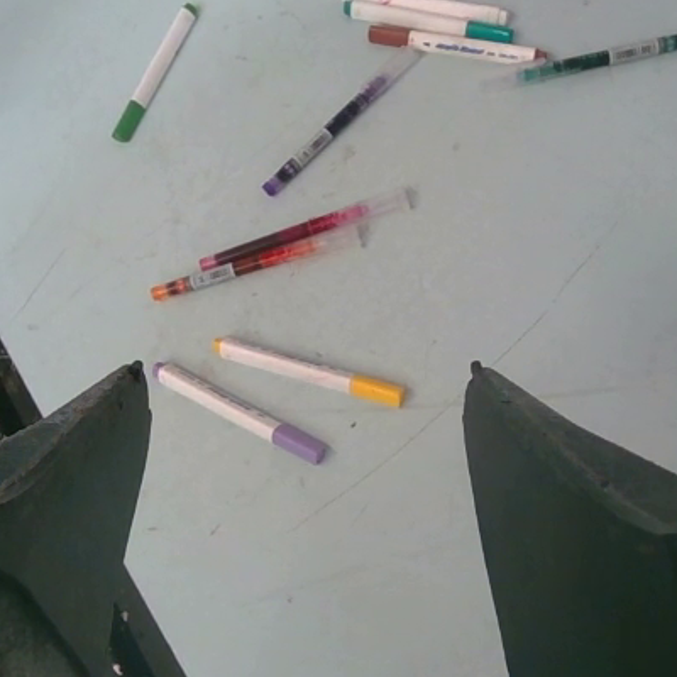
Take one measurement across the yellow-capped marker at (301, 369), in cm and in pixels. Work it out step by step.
Real span ≈ 12.3 cm
Endpoints: (213, 344), (404, 398)
Span in the image = sqrt((404 - 213)^2 + (398 - 344)^2) = 198 px
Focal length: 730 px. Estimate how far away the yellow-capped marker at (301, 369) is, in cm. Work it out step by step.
Depth = focal length * real span / span in the image = 730 * 12.3 / 198 = 45.3 cm
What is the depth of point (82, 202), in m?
0.533
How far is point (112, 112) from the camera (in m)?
0.556
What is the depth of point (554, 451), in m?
0.098
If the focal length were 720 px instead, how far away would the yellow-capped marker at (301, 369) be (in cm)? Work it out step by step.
Depth = focal length * real span / span in the image = 720 * 12.3 / 198 = 44.7 cm
